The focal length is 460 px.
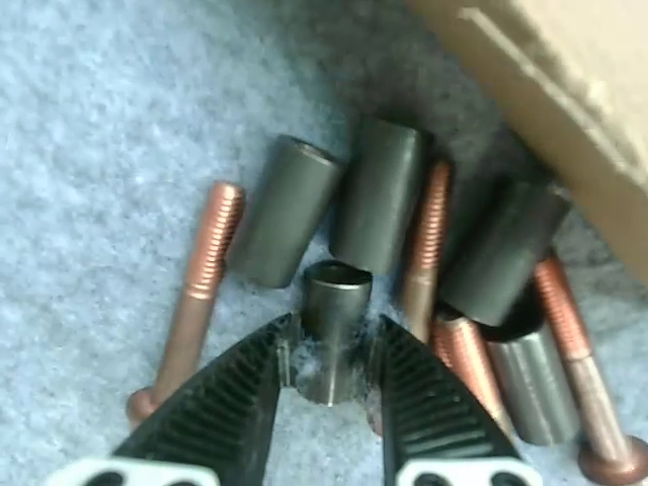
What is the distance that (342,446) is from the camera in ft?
0.439

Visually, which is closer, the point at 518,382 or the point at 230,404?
the point at 230,404

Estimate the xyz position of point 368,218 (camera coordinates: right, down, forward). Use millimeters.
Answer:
(7, -6, 105)

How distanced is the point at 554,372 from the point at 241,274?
0.083 m

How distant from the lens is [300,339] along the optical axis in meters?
0.114

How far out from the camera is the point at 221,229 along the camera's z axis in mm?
111

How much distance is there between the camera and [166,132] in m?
0.108

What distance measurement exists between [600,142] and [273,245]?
0.220 feet

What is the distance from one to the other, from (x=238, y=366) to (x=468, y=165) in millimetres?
71

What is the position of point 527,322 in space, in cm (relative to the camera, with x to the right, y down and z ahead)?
(4.9, 2.0, 11.7)

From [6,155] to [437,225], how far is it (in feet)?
0.346

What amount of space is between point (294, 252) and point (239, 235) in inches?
0.53

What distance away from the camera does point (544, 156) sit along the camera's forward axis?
3.98 inches

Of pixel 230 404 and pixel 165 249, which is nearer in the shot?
pixel 230 404

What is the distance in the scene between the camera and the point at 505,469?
7.4 cm

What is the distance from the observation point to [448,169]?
4.29 inches

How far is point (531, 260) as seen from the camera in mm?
106

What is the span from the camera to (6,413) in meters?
0.132

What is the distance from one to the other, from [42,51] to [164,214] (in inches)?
1.75

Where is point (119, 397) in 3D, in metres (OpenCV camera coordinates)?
(-0.061, 0.044, 0.130)
